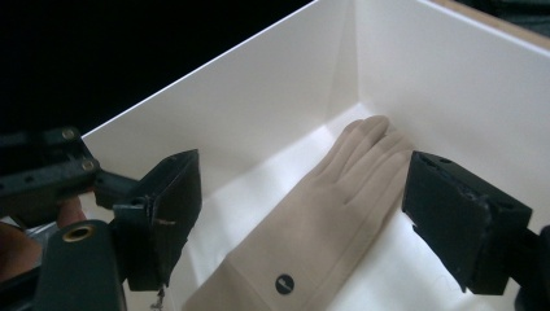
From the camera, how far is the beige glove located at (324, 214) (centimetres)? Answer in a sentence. The beige glove located at (324, 214) sits about 23.9 centimetres away.
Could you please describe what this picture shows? A beige glove with a small round dark logo lies in a white box, with the dark jaws of a gripper on either side of the view.
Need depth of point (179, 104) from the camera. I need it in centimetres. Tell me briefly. Around 22.1 centimetres.
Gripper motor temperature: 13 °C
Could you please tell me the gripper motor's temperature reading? The gripper motor's temperature reads 13 °C.
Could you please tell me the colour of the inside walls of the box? White or off-white.
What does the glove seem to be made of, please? Fabric, it seems.
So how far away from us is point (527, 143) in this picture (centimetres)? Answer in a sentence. It's roughly 16.4 centimetres from the lens.
